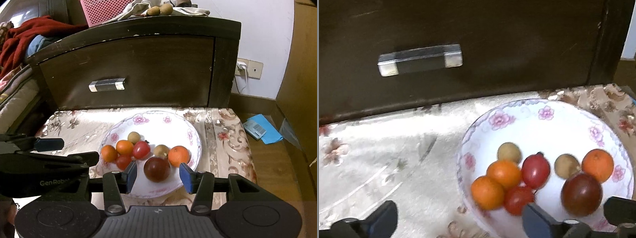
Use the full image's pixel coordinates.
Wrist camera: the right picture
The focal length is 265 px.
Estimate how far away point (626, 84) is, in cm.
80.6
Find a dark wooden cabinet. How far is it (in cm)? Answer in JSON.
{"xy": [421, 16], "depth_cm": 24.4}
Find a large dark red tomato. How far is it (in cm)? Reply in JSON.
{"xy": [580, 194], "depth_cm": 20.6}
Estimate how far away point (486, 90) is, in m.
0.323
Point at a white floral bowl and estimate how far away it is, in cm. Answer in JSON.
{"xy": [548, 115], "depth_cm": 29.2}
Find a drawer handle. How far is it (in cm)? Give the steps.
Pixel: (419, 60)
Endpoints: (377, 65), (462, 54)
Size in pixels = sqrt((462 - 377)^2 + (65 - 54)^2) = 86 px
Physical size: about 8.9 cm
Depth = focal length * physical size / size in pixels = 265 * 8.9 / 86 = 27.4 cm
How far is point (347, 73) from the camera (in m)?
0.277
